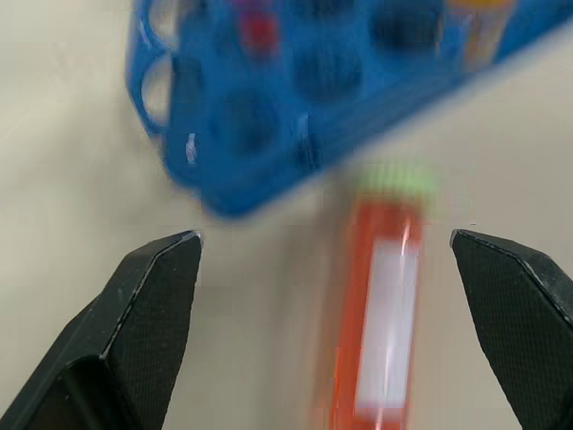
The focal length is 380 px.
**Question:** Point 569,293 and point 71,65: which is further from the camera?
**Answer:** Point 71,65.

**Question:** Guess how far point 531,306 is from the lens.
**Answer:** 2.7 inches.

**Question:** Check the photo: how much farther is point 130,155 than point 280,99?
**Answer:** 2.0 inches.

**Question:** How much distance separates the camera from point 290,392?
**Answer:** 6.1 inches.

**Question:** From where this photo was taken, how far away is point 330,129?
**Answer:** 5.9 inches.

